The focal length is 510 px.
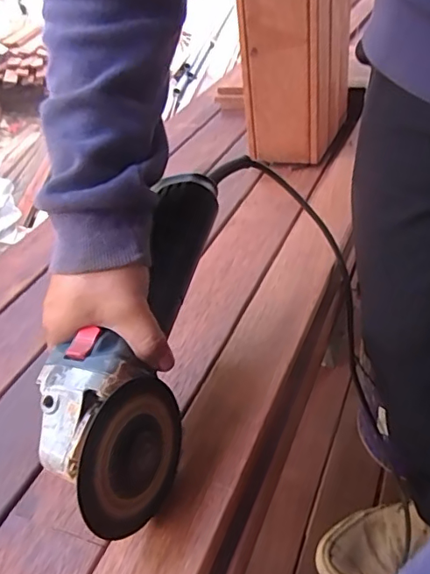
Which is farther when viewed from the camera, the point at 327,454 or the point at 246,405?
the point at 327,454

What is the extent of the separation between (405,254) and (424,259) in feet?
0.05

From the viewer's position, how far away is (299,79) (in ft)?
2.37

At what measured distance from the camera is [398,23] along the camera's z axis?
384mm

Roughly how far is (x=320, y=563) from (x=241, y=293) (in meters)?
0.42

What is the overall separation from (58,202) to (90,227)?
0.03m

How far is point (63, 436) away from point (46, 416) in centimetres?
2.0

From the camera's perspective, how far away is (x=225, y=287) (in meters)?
0.59

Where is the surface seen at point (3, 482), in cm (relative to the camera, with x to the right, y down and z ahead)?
(-17.3, 16.1, 41.6)

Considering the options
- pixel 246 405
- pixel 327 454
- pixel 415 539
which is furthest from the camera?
pixel 327 454

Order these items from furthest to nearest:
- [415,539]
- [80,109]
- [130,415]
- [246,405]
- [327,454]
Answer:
[327,454] > [415,539] > [246,405] > [80,109] > [130,415]

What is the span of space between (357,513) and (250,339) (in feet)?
1.43

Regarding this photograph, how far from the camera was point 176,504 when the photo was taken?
35.1cm

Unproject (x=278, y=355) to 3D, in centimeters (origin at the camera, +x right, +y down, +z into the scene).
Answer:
(5.8, 6.3, 45.5)

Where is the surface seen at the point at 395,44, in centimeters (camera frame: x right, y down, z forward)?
(13.5, -17.9, 38.5)

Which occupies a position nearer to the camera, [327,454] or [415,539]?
[415,539]

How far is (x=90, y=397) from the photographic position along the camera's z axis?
33.1cm

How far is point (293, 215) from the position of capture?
27.40 inches

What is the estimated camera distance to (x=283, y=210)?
0.71 metres

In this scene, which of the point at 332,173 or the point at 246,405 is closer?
the point at 246,405

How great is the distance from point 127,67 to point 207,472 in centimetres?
29.0

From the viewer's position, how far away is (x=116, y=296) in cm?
34.7

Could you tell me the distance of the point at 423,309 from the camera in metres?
0.42
